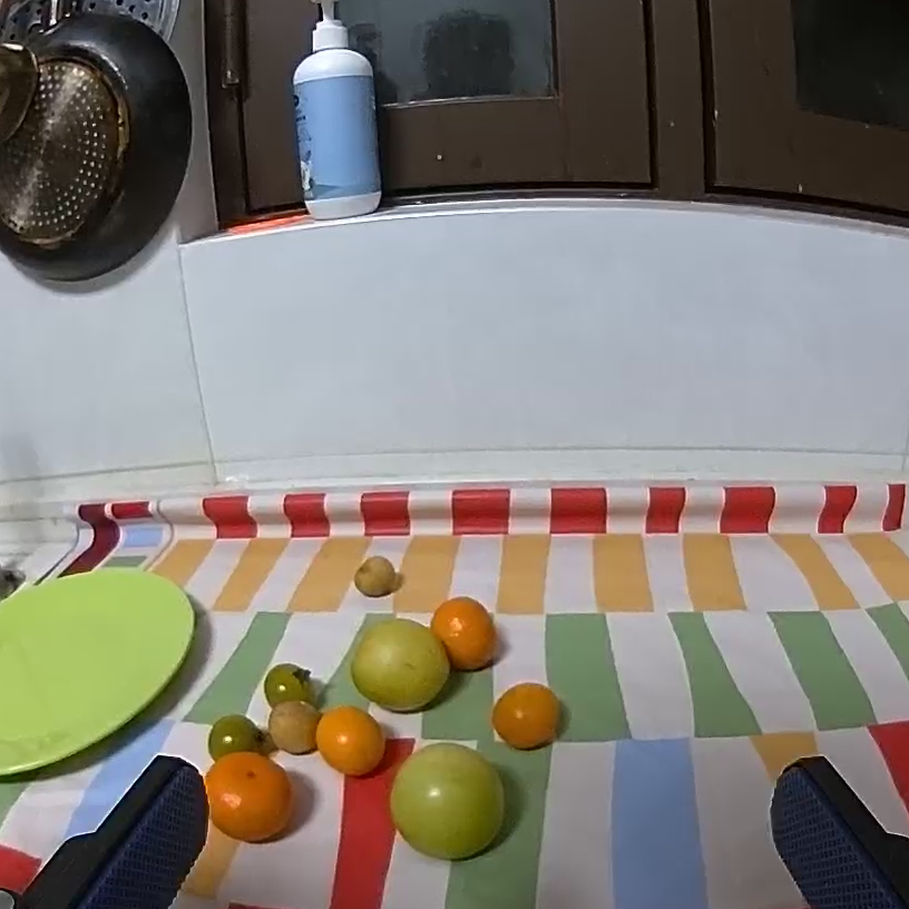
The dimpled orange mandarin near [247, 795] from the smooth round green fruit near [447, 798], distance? 8.9 centimetres
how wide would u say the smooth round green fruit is 4.9 centimetres
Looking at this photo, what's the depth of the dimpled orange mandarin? 27.2 centimetres
